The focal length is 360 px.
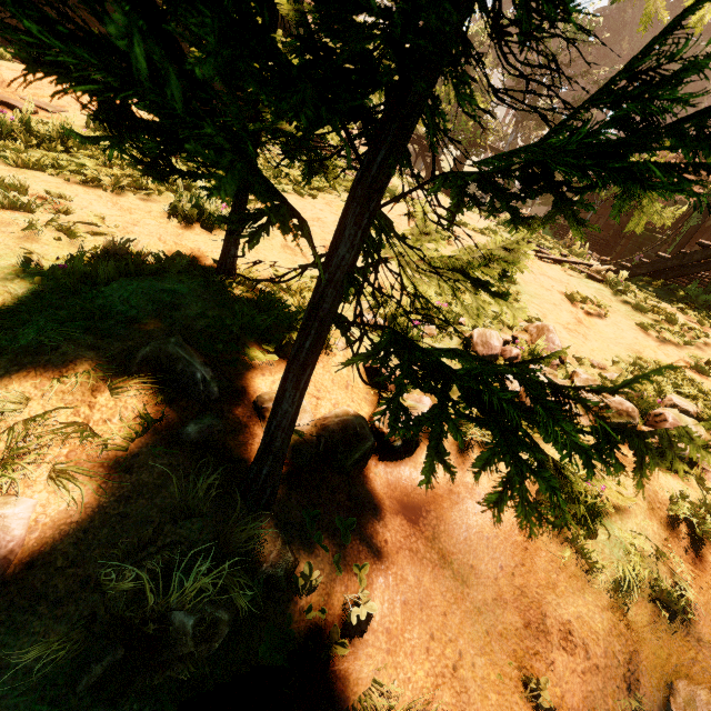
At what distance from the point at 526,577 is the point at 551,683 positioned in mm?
518

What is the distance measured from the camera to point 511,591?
7.43ft

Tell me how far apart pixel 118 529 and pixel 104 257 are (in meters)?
2.38

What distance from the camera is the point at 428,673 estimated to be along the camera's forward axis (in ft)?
5.74

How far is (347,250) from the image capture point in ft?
3.78

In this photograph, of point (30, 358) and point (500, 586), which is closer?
point (30, 358)

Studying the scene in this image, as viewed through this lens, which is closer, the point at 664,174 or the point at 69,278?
the point at 664,174

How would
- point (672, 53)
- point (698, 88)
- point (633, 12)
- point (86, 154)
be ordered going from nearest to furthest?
point (672, 53) < point (86, 154) < point (698, 88) < point (633, 12)

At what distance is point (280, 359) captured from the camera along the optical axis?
263cm

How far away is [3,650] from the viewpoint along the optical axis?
3.57 ft

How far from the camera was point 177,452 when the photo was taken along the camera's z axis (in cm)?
170

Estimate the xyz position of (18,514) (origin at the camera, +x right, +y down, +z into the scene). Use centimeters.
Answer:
(-124, 58, 130)

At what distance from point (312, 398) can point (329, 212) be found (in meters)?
4.41

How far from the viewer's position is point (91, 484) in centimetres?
146

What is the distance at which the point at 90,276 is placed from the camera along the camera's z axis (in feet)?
8.22

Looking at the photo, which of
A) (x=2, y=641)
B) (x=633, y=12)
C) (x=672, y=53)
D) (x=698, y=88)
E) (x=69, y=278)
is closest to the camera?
(x=672, y=53)

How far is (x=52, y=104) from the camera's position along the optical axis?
19.6 feet

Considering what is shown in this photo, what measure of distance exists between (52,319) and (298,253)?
8.92 feet

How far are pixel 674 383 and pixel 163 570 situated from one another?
608 cm

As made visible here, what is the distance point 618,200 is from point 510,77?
34514 millimetres

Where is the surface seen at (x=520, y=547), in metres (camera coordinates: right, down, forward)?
(1.15, 1.34, 2.48)

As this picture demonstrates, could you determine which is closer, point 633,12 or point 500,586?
point 500,586

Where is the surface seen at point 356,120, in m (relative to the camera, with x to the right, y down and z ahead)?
(0.00, -0.76, 1.15)
